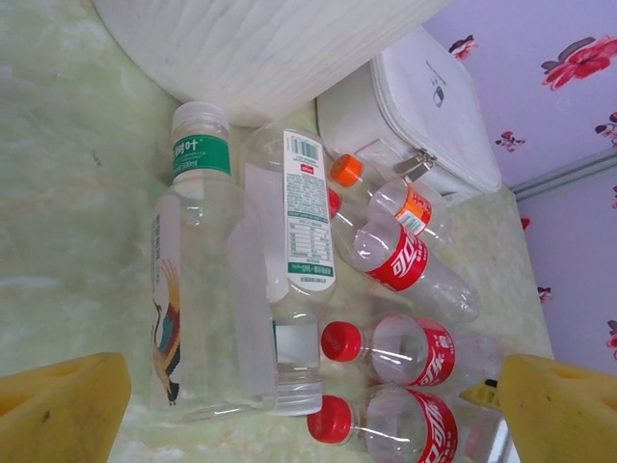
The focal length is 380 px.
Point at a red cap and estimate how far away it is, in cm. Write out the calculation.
Location: (329, 424)
Opposite edges: (317, 439), (346, 402)
Apparent span = √((346 − 317)² + (439 − 402)²) = 47 px
True span ≈ 3.1 cm
Distance from the camera = focal length × true span ÷ apparent span = 380 × 3.1 ÷ 47 = 25.1 cm
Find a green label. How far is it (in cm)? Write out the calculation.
Location: (198, 151)
Opposite edges: (174, 156), (228, 154)
Apparent span = √((228 − 174)² + (156 − 154)²) = 54 px
True span ≈ 3.5 cm
Distance from the camera = focal length × true span ÷ apparent span = 380 × 3.5 ÷ 54 = 24.6 cm
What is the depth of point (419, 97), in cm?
41.3
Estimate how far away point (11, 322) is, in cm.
18.9
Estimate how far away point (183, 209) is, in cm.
25.3
